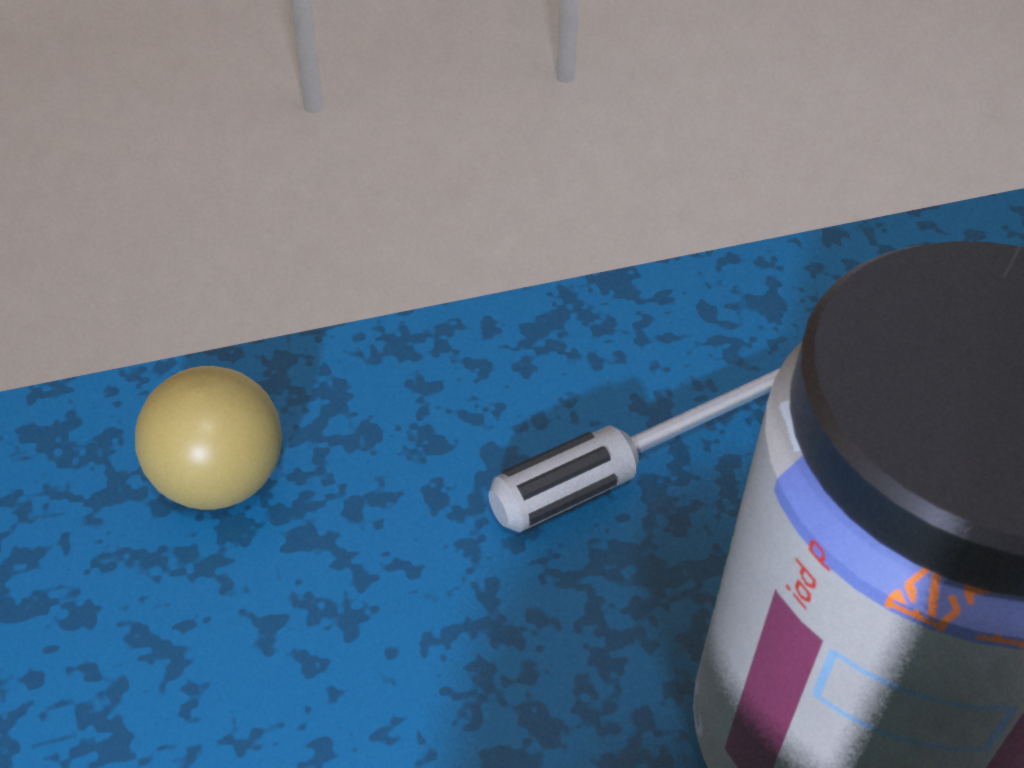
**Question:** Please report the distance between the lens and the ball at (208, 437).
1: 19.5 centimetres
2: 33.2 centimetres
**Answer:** 2

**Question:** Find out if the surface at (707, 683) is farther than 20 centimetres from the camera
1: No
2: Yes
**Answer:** 2

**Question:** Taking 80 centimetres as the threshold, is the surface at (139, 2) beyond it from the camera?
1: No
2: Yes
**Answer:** 2

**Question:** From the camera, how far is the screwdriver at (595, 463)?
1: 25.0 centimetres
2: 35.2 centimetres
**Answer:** 2

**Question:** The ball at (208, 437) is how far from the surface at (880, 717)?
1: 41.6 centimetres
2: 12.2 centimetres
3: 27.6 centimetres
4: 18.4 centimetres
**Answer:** 4

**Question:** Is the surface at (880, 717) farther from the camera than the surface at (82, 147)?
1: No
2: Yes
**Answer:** 1

